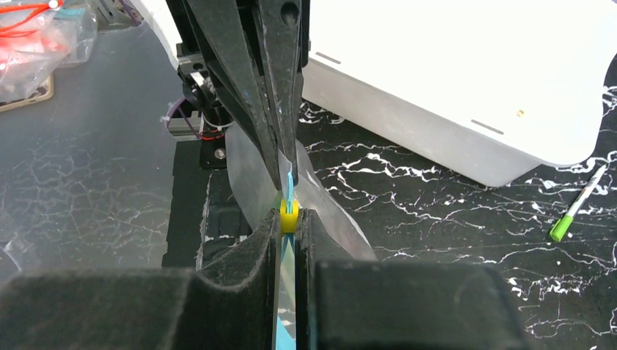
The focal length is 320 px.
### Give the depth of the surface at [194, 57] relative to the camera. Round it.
18cm

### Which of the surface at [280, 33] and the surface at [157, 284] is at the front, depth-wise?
The surface at [157, 284]

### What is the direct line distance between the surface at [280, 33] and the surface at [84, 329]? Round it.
13cm

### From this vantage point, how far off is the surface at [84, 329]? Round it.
3cm

